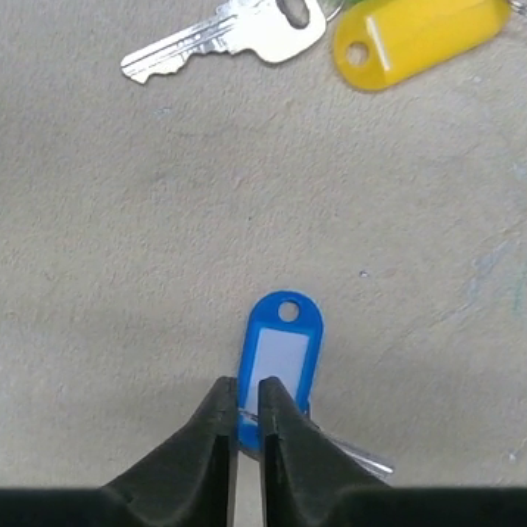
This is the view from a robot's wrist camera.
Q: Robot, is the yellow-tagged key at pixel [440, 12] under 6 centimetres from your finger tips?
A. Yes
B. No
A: B.
